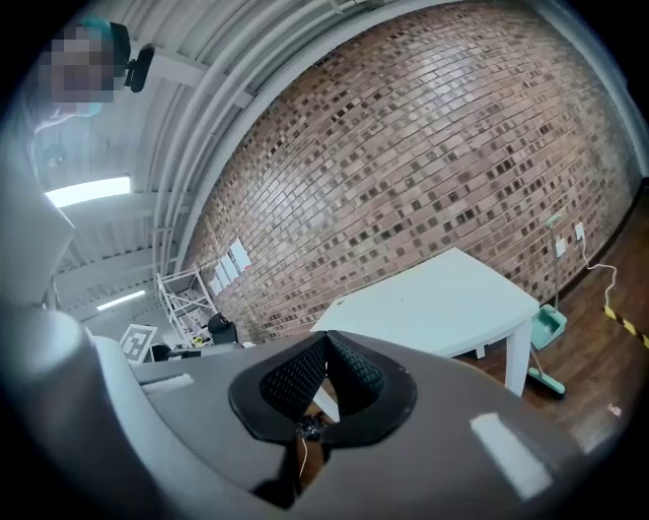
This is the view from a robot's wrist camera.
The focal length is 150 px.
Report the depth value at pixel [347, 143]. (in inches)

31.1

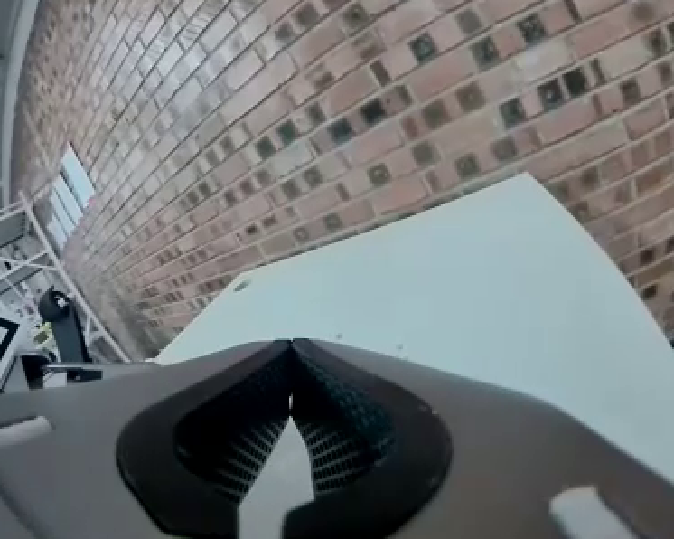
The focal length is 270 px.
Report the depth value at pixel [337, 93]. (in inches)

18.7

